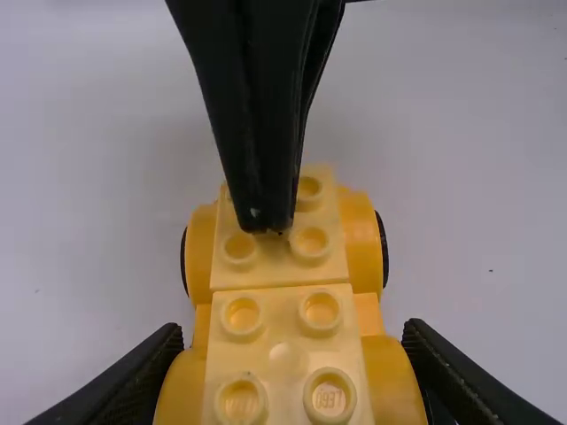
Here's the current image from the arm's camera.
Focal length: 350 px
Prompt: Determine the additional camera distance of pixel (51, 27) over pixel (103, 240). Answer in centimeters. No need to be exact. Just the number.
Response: 13

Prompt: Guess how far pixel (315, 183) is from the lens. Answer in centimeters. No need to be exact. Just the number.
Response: 9

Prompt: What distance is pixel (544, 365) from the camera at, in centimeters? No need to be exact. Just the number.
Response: 11

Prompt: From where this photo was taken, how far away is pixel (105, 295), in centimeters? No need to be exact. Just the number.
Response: 12

